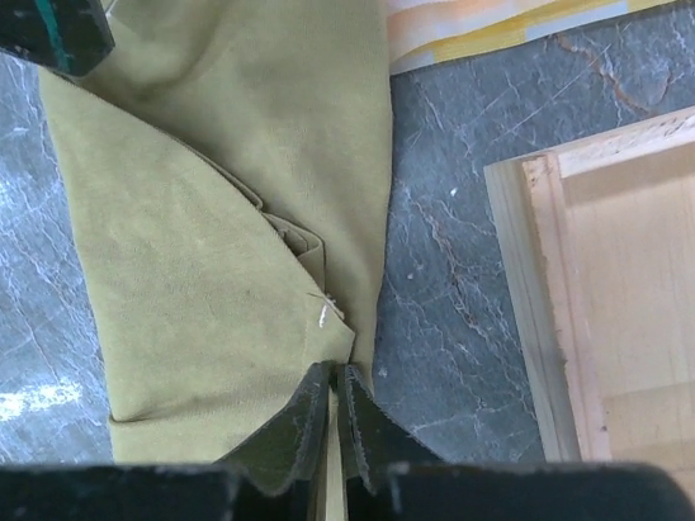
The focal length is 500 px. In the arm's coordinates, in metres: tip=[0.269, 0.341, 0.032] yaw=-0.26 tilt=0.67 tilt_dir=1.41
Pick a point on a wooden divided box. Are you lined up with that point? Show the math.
Wooden divided box: pixel (623, 222)
Going straight down, the gripper lands at: (335, 366)
Offset right in the picture ≈ 0.085 m
Offset up in the picture ≈ 0.044 m
Picture right, in the arm's axes = (cos(yaw), sin(yaw)) = (cos(-0.26), sin(-0.26)) = (0.966, -0.257)
Picture up, in the arm's axes = (-sin(yaw), cos(yaw)) = (0.257, 0.966)
Move = offset right · picture right + offset up · picture up = 0.085 · (0.966, -0.257) + 0.044 · (0.257, 0.966) = (0.093, 0.021) m
Goal = tip + move = (0.269, 0.341) + (0.093, 0.021) = (0.362, 0.362) m
Length of the move = √(0.093² + 0.021²) = 0.095 m
Lined up (within 0.02 m)? 0.095 ≥ 0.02, so no
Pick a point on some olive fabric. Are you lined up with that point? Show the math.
Olive fabric: pixel (222, 148)
Going straight down, the gripper lands at: (335, 366)
Offset right in the picture ≈ -0.033 m
Offset up in the picture ≈ 0.066 m
Picture right, in the arm's axes = (cos(yaw), sin(yaw)) = (cos(-0.26), sin(-0.26)) = (0.966, -0.257)
Picture up, in the arm's axes = (-sin(yaw), cos(yaw)) = (0.257, 0.966)
Move = offset right · picture right + offset up · picture up = -0.033 · (0.966, -0.257) + 0.066 · (0.257, 0.966) = (-0.015, 0.072) m
Goal = tip + move = (0.269, 0.341) + (-0.015, 0.072) = (0.254, 0.413) m
Length of the move = √((-0.015)² + 0.072²) = 0.074 m
Lined up (within 0.02 m)? 0.074 ≥ 0.02, so no
